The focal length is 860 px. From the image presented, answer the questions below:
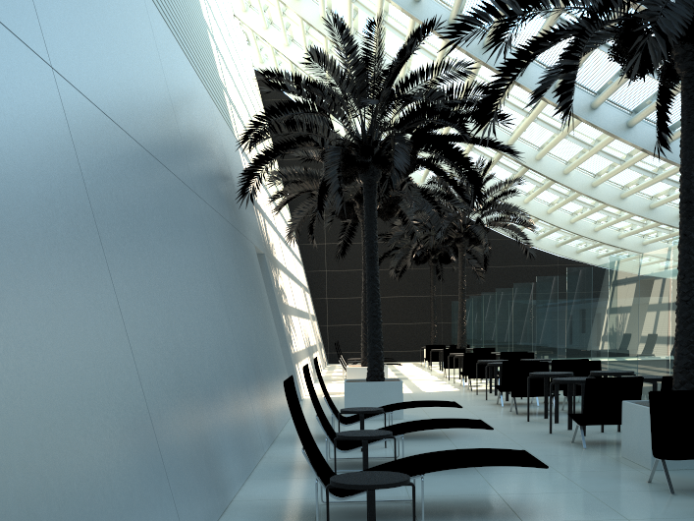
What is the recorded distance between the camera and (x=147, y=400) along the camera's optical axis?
18.6 feet

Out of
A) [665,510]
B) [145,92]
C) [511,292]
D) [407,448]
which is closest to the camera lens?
[665,510]

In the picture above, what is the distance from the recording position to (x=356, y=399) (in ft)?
47.1

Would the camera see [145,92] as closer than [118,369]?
No

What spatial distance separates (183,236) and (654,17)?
4.77 metres

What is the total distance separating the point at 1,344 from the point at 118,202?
9.95ft

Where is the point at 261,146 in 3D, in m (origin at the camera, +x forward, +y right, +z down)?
(29.54, -2.80, -3.60)

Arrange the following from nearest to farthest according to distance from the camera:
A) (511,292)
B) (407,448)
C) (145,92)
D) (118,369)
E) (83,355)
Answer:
(83,355) < (118,369) < (145,92) < (407,448) < (511,292)

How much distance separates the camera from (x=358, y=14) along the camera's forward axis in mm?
26385

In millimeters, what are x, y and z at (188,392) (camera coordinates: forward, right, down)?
(7055, -1315, 1081)

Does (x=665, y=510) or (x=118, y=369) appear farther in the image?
(x=665, y=510)

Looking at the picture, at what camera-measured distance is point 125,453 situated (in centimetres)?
482

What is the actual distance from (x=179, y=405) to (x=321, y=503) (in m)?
1.67

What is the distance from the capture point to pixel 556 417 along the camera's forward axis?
1315 cm

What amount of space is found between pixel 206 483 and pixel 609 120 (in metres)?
17.0

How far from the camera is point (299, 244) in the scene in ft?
131

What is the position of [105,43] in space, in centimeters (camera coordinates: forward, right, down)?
(779, -204, -177)

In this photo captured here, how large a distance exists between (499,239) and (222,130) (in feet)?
82.0

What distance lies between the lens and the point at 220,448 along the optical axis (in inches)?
304

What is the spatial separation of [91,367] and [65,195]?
1101 millimetres

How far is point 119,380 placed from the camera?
5.15m

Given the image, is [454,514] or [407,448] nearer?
[454,514]

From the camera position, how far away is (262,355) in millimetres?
13287
